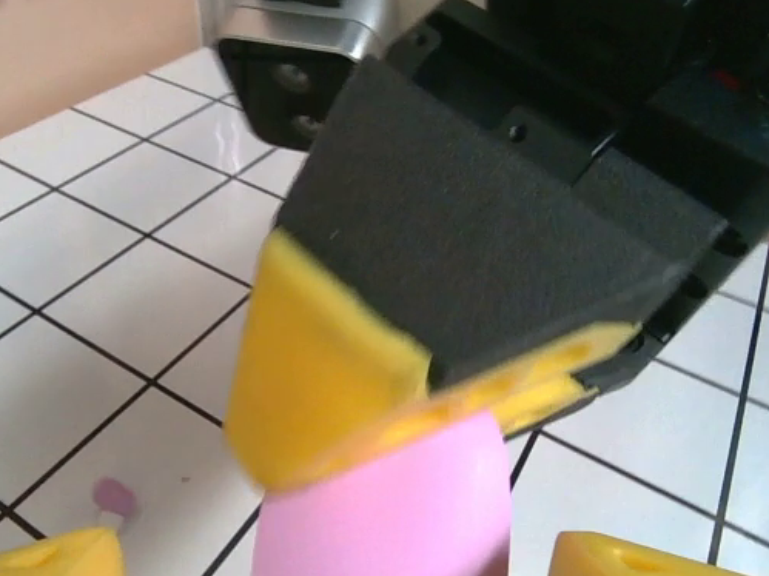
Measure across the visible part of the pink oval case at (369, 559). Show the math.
Actual span: about 4.0 cm
Endpoints: (255, 559), (507, 559)
Span in pixels = 507 - 255 = 252 px
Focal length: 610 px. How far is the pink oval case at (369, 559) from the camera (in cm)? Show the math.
Distance from the camera = focal length * actual span / span in pixels = 610 * 4.0 / 252 = 9.7 cm
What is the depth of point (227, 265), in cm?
43.1
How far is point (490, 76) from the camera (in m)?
0.108
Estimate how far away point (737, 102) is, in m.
0.085
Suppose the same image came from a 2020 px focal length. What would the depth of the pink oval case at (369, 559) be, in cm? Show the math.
Distance from the camera = focal length * actual span / span in pixels = 2020 * 4.0 / 252 = 32.1 cm
